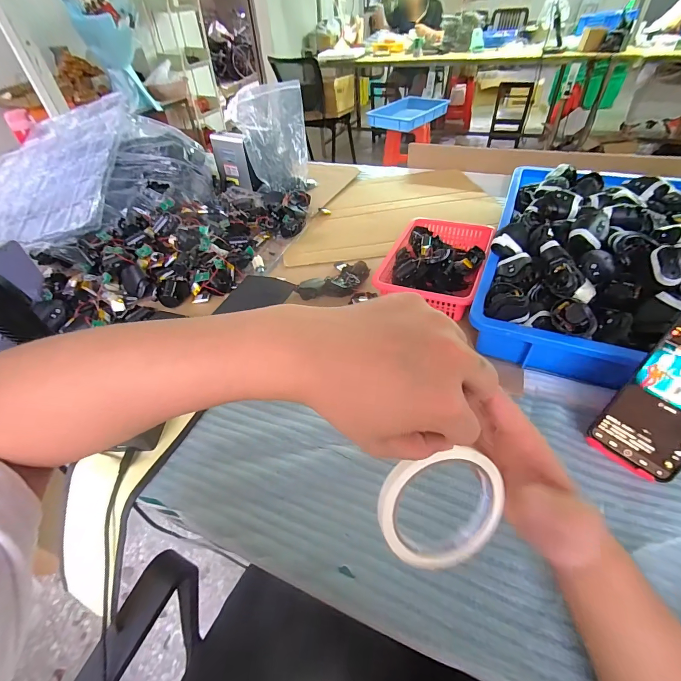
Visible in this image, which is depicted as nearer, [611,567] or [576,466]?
[611,567]

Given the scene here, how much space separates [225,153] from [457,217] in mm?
668

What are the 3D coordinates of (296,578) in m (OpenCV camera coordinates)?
(-0.042, 0.226, 0.332)

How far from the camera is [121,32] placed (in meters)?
1.88

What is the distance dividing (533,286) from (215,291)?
0.54 m

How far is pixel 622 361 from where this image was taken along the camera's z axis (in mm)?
403

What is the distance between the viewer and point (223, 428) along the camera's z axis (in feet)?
1.49

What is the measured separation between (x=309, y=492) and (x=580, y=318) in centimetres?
38.0

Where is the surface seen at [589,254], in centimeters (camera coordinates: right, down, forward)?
(35.1, -12.1, 49.4)

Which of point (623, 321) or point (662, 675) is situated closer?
point (662, 675)

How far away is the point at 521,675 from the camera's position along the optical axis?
10.97 inches

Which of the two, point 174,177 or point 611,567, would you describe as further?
point 174,177

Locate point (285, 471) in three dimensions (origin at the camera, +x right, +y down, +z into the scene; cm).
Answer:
(-6.3, 15.1, 40.6)

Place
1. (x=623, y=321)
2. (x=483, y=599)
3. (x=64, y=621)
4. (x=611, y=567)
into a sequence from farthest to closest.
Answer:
1. (x=64, y=621)
2. (x=623, y=321)
3. (x=483, y=599)
4. (x=611, y=567)

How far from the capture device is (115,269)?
66.7 centimetres

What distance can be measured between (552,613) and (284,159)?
102.9 cm

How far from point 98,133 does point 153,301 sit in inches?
21.17

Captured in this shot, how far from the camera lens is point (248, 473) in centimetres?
40.8

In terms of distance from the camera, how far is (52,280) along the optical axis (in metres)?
0.64

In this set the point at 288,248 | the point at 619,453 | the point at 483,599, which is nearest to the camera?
the point at 483,599

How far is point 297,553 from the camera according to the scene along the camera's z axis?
0.35 meters

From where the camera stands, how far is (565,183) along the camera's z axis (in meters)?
0.66

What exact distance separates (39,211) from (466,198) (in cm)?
104.1
